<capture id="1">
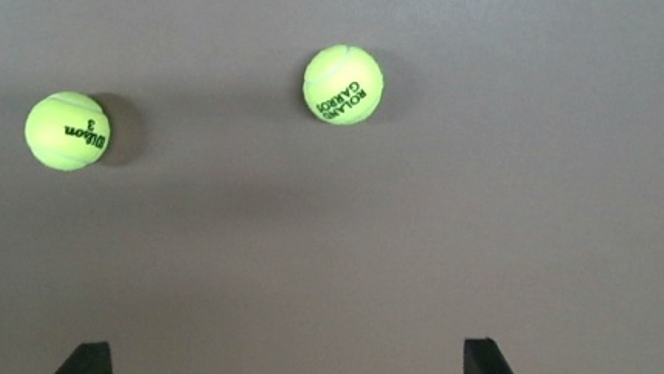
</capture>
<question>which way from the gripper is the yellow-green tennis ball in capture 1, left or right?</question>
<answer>Left</answer>
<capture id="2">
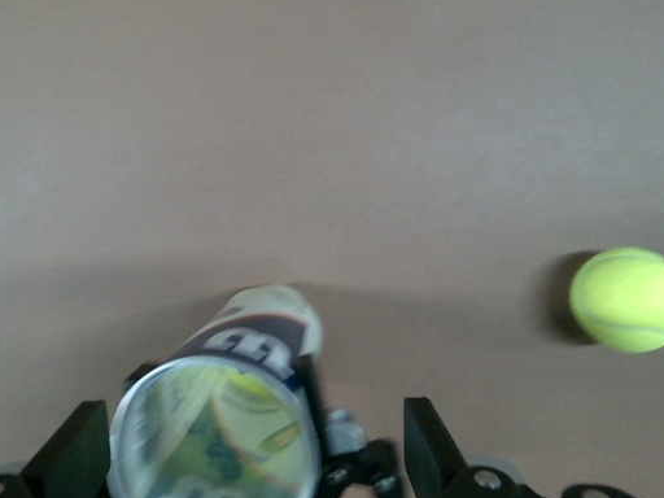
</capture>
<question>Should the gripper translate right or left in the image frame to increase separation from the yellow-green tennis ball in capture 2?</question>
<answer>Left</answer>
